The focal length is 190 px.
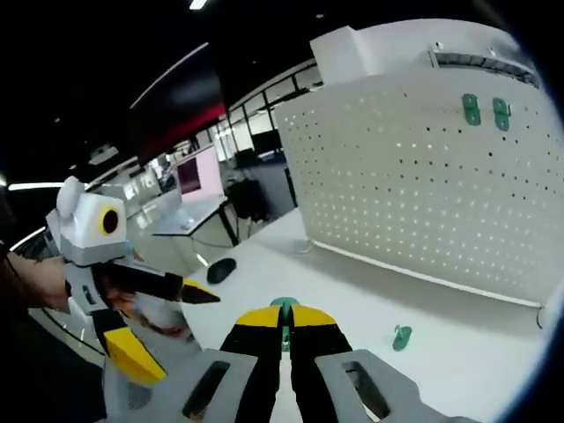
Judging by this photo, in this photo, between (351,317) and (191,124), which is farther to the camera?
(191,124)

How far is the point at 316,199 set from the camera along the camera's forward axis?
0.432 m

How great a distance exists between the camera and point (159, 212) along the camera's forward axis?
141.71 inches

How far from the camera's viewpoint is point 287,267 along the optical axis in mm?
459

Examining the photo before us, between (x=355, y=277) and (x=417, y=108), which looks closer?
(x=417, y=108)

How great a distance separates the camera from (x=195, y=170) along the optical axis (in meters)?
0.787

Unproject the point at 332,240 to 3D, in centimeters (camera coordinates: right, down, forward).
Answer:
(11.8, 5.5, 45.5)

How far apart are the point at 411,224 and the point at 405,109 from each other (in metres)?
0.193

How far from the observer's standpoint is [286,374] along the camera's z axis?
21.4cm

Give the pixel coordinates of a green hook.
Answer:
(284, 310)

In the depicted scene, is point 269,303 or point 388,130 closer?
point 388,130

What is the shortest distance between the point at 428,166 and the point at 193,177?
890mm

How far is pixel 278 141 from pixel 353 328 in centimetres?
314.7

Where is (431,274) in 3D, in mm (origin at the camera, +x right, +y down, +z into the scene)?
(290, 112, 275)

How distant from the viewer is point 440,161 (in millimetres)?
192

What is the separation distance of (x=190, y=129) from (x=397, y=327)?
2.676 ft

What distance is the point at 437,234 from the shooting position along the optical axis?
0.789 ft

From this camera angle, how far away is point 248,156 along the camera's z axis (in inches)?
116.10
